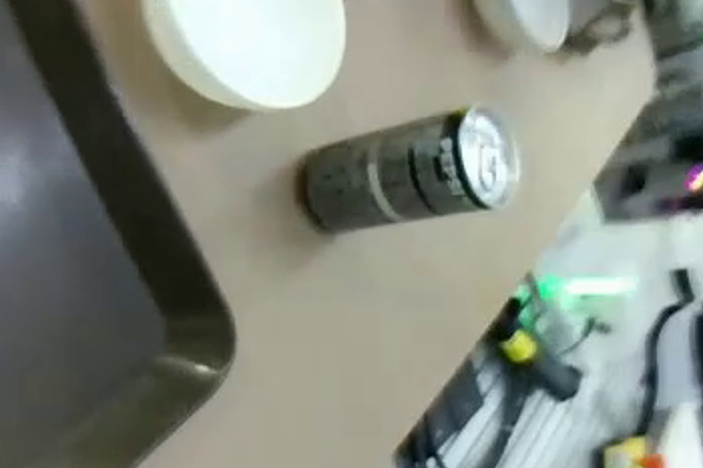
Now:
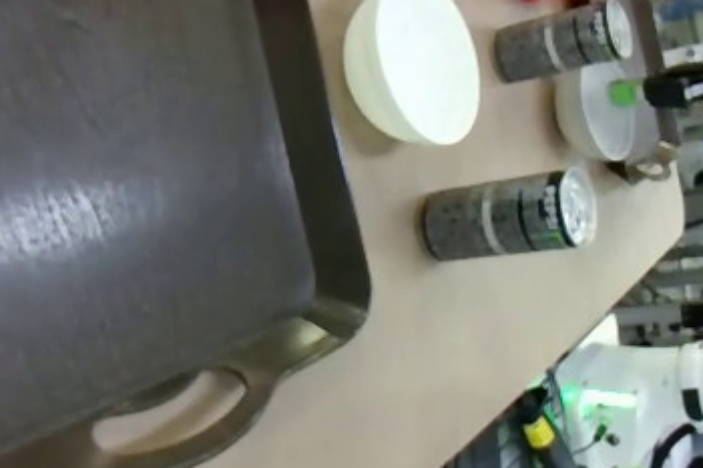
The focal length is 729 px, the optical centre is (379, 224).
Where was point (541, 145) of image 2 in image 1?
[459, 42]
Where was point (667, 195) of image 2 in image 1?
[630, 57]
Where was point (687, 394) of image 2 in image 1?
[678, 274]
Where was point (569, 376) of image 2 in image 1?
[547, 267]
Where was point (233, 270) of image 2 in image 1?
[41, 348]
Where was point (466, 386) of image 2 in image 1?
[399, 366]
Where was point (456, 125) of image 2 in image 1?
[317, 77]
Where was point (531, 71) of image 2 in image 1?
out of view
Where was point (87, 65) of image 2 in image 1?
out of view
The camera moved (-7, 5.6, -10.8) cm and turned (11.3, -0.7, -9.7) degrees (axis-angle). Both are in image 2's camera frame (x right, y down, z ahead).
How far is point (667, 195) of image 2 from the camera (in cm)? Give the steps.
Same point in image 1: (630, 57)
Lens distortion: too large to triangulate
Depth by eye ≈ 105.9 cm
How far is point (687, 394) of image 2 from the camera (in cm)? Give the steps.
Same point in image 1: (678, 274)
Lens distortion: too large to triangulate
Depth by eye ≈ 93.2 cm
